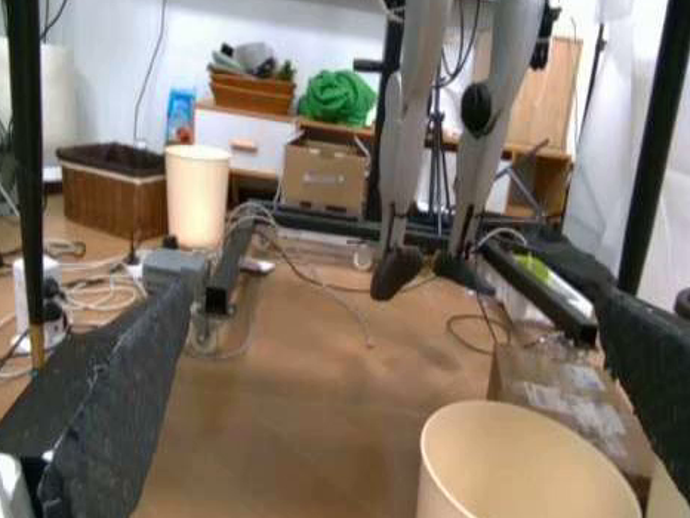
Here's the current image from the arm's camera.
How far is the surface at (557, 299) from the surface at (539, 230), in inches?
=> about 35.2 in
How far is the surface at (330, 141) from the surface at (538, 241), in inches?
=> about 38.5 in
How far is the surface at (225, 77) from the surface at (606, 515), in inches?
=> about 79.5 in
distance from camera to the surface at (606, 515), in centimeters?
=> about 51.3 cm
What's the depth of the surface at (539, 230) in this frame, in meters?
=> about 2.202 m
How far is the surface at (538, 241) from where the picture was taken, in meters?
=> about 2.096 m
